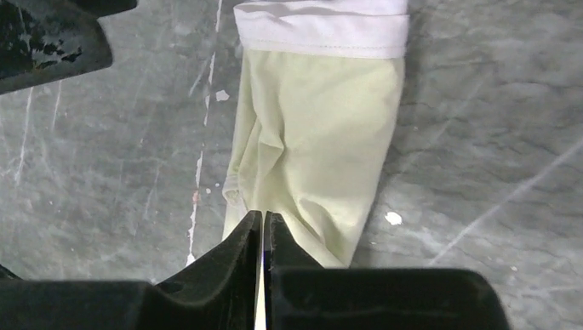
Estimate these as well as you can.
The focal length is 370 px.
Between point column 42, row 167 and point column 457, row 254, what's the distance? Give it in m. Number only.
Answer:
0.316
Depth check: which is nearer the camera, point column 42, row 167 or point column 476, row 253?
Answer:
point column 476, row 253
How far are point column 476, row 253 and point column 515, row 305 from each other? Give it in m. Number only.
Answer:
0.029
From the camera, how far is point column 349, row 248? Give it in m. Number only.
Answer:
0.182
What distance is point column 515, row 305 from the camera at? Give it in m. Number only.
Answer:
0.169
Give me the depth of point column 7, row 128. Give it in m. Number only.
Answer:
0.307
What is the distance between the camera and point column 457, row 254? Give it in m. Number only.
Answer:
0.174
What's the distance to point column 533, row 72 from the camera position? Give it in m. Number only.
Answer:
0.144
